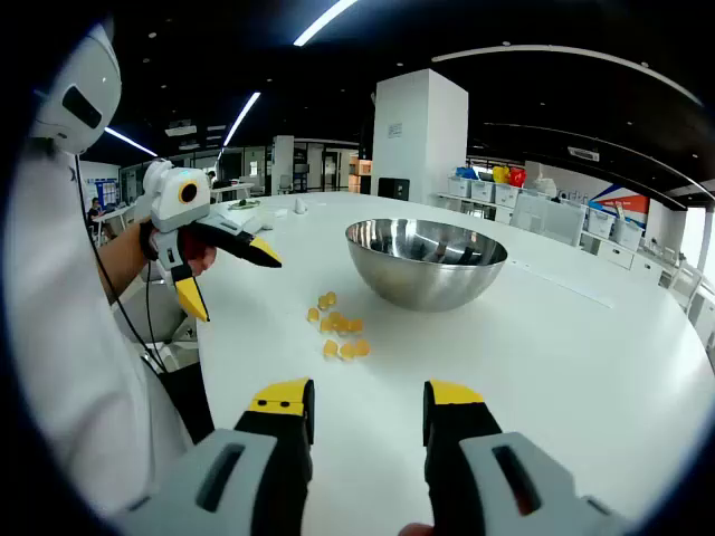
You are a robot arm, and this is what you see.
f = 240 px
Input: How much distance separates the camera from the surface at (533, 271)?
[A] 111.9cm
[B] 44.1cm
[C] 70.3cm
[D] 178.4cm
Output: B
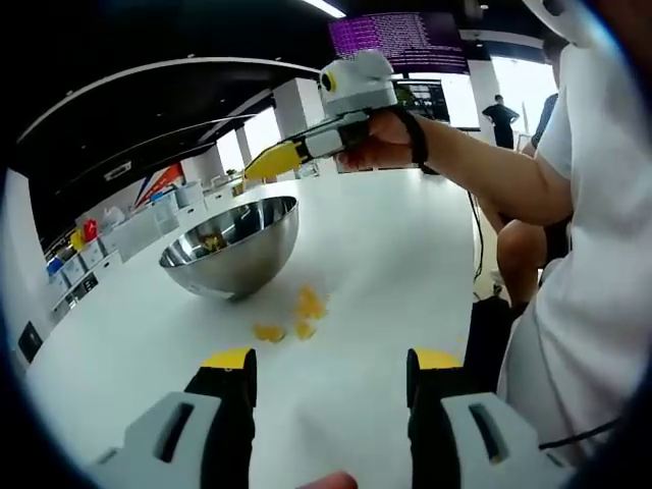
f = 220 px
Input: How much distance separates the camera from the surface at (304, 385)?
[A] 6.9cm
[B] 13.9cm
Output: B
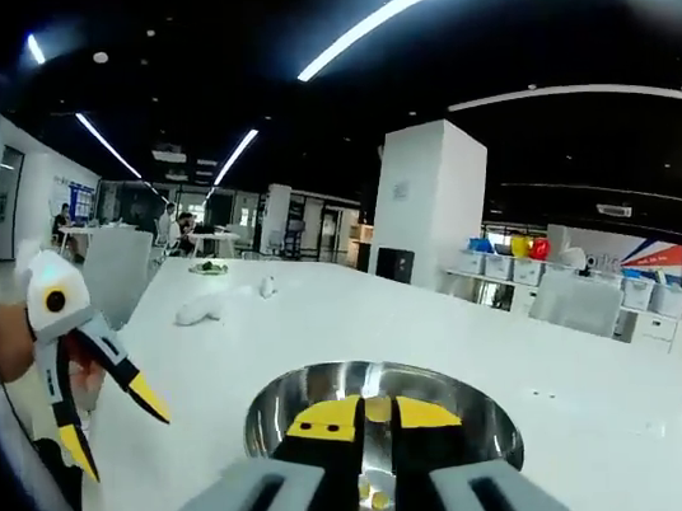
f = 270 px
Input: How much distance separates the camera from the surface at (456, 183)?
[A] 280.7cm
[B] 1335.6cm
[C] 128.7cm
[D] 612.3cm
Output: A
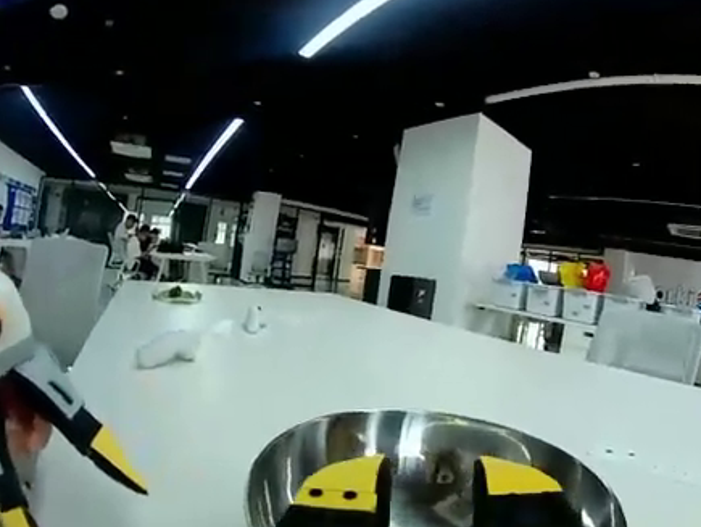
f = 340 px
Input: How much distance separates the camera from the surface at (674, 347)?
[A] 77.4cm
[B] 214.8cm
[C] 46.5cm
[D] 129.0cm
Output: A
